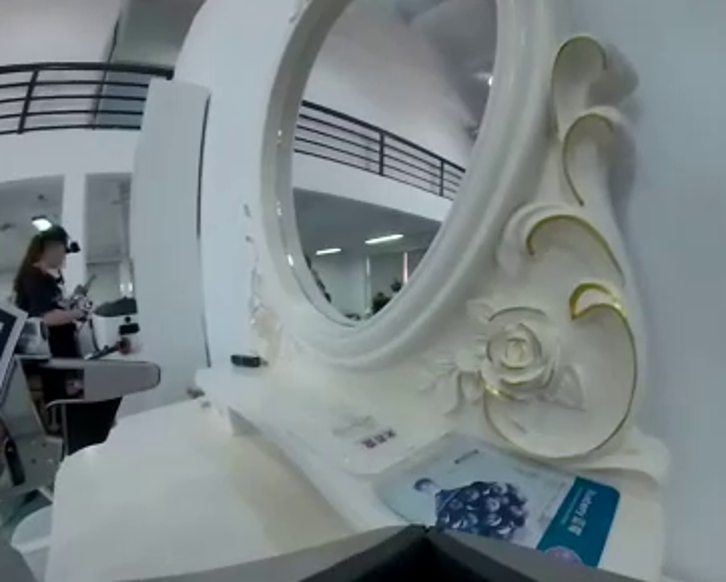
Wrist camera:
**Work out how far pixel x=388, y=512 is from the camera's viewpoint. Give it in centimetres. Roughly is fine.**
16

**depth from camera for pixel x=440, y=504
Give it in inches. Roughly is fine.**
6

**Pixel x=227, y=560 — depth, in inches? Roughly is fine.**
8

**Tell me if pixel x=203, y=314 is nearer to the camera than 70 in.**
Yes

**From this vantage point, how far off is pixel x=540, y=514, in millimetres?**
129

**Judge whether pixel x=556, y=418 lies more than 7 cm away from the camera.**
Yes

